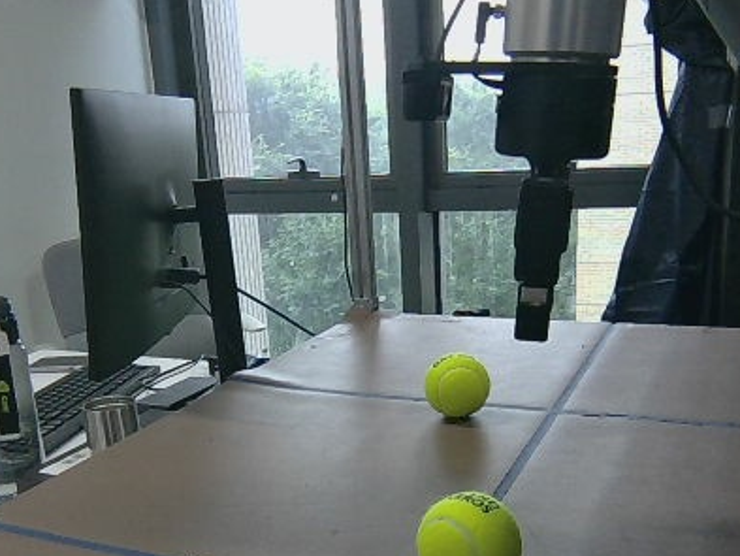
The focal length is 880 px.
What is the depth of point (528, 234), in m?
0.514
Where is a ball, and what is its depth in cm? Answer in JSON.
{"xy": [467, 539], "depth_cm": 54.4}
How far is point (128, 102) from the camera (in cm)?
103.9
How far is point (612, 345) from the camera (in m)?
1.145
